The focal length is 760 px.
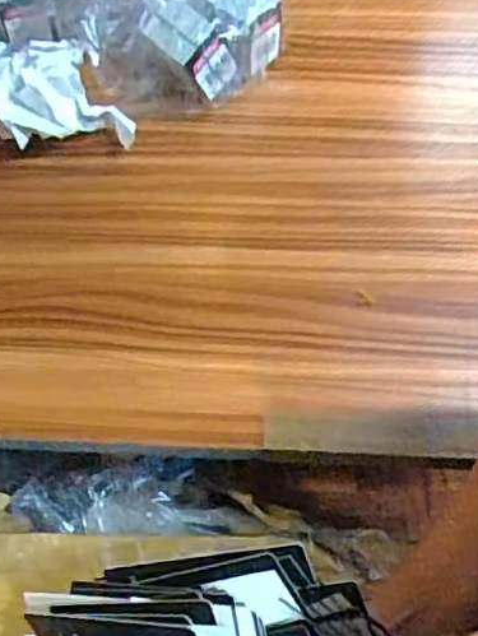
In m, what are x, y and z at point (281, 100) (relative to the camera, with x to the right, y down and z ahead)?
(0.036, -0.179, 0.664)

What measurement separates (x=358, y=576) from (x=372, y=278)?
0.746 feet

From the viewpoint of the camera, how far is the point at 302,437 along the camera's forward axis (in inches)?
20.26

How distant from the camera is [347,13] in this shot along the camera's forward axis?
707mm

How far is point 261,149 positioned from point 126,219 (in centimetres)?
12.5

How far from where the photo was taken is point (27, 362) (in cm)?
54.8

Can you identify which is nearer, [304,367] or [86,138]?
[304,367]

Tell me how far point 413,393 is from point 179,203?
23.6 centimetres

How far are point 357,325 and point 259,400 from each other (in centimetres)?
9.4

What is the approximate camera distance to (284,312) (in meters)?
0.565

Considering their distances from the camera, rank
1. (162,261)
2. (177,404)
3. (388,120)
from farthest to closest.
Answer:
(388,120), (162,261), (177,404)

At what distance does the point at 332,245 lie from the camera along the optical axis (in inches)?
23.38

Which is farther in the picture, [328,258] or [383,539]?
[328,258]

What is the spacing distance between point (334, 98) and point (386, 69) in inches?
2.23

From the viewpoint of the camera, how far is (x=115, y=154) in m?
0.638

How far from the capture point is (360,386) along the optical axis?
0.535 metres

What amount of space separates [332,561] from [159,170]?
0.341 meters

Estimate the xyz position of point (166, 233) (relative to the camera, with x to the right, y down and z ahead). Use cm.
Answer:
(-5.5, -6.3, 60.0)

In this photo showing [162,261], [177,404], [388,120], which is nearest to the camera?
[177,404]

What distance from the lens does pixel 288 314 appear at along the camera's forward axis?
0.565m

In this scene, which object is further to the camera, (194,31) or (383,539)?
(194,31)

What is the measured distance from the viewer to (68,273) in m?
0.584

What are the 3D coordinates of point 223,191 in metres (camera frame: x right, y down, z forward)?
(-0.011, -0.097, 0.618)
